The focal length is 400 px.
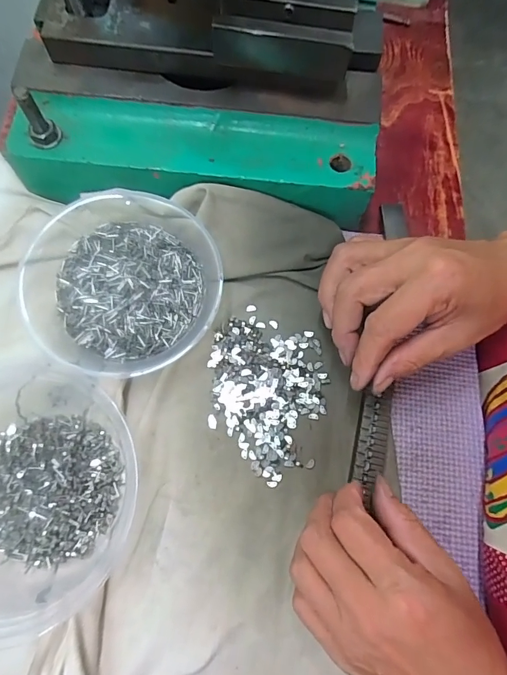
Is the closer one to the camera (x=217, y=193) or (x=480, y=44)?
(x=217, y=193)

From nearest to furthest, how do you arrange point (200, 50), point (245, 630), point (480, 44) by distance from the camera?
point (245, 630), point (200, 50), point (480, 44)

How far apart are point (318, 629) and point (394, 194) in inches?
12.40

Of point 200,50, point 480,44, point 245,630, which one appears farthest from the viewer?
point 480,44

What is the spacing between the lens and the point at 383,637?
18.3 centimetres

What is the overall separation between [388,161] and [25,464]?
1.202 feet

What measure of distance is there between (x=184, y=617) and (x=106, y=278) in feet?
0.692

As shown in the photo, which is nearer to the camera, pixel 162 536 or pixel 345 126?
pixel 162 536

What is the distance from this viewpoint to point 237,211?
282 mm

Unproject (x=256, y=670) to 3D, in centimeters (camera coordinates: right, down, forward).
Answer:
(0.2, 19.0, 23.0)

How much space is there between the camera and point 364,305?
0.234 meters

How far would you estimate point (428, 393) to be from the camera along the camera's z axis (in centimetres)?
28.2

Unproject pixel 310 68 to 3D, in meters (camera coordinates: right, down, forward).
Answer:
(0.036, -0.171, 0.257)

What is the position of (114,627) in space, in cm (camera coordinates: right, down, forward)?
(-8.0, 16.8, 23.3)

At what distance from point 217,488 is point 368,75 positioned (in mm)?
306

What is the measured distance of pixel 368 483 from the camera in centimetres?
25.1

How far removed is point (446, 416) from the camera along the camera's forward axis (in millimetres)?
278

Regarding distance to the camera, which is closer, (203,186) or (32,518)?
(32,518)

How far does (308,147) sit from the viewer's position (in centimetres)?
28.4

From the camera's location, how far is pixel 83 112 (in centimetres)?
28.3

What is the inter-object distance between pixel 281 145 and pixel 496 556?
0.942 ft

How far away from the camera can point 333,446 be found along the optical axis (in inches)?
10.43

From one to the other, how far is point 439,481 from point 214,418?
0.153 m
